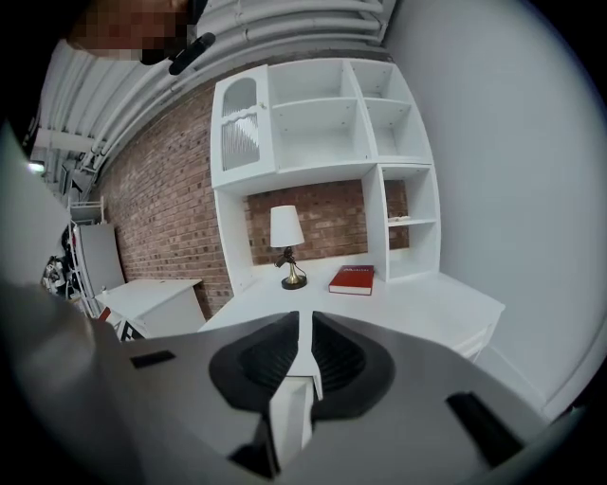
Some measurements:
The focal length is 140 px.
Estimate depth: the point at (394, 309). approximately 397 mm
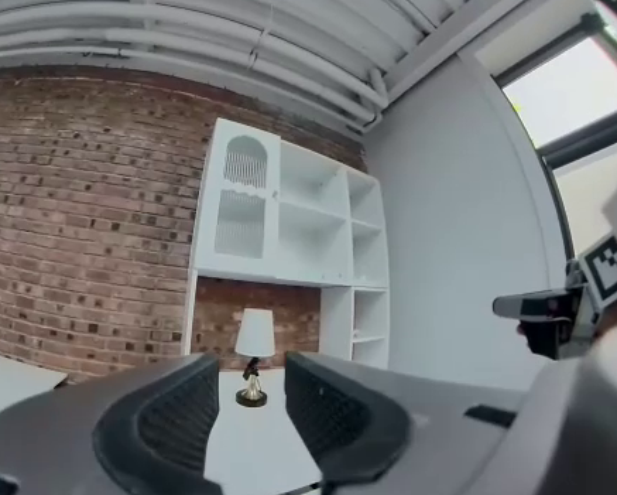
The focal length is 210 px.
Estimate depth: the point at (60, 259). approximately 537 mm
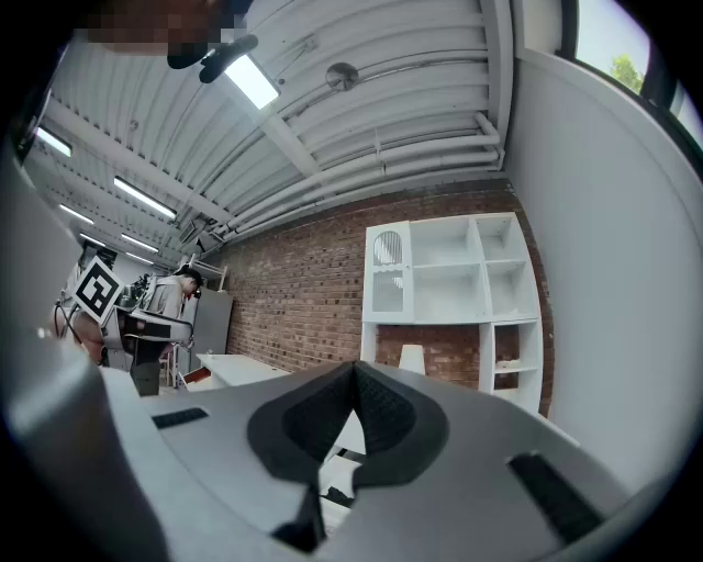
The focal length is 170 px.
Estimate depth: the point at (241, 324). approximately 1999 mm
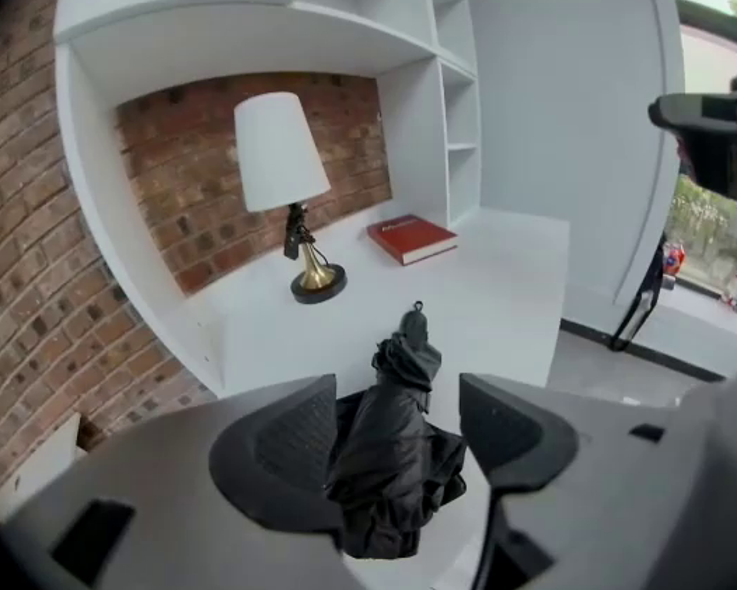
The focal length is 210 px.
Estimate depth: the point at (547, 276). approximately 374 mm
